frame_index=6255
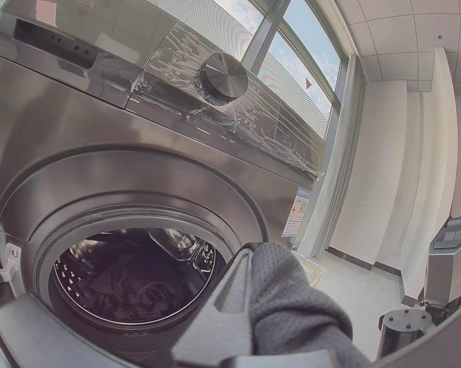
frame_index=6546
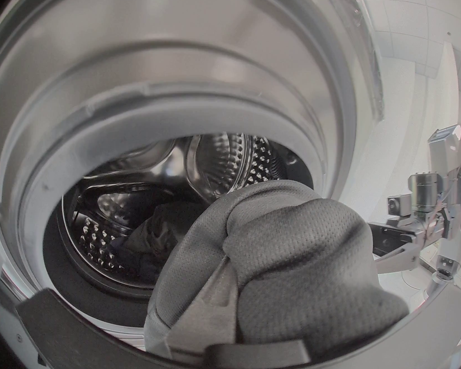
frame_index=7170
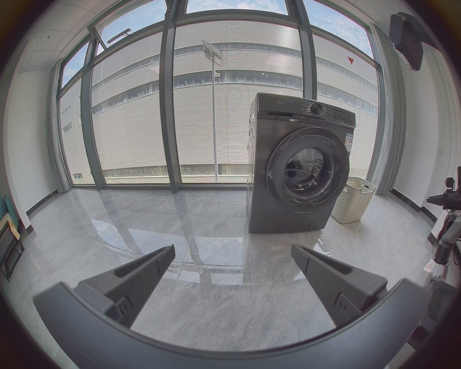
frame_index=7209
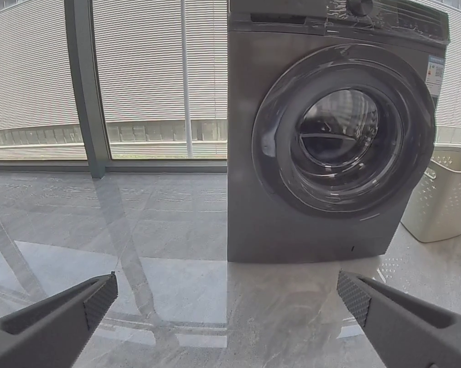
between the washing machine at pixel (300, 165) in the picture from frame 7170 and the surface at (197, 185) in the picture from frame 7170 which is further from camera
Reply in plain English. The surface at (197, 185) in the picture from frame 7170.
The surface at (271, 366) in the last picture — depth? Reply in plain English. Depth: 0.51 m.
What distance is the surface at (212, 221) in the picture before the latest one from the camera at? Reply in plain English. Somewhere near 0.95 m.
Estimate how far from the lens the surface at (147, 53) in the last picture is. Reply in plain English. Close to 1.11 m.
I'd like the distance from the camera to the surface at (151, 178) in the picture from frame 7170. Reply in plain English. Its depth is about 1.49 m.
